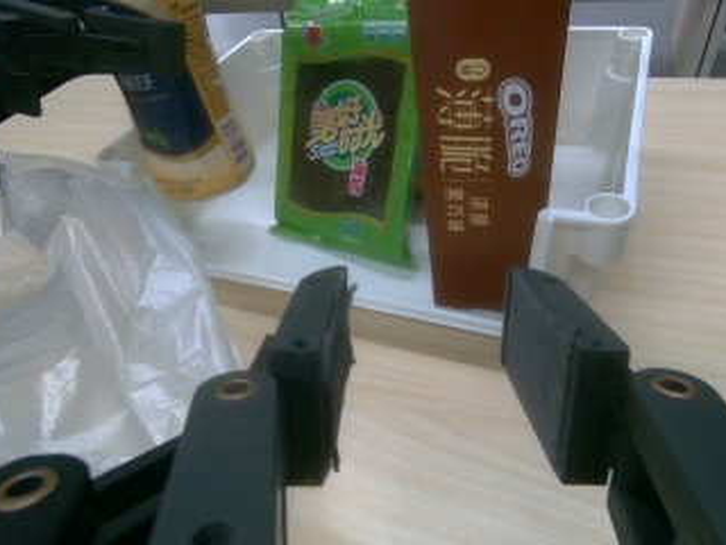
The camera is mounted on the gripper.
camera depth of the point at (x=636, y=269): 269 mm
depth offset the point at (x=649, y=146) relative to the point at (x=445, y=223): 114 mm
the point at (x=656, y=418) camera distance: 60 mm
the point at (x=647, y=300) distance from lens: 252 mm
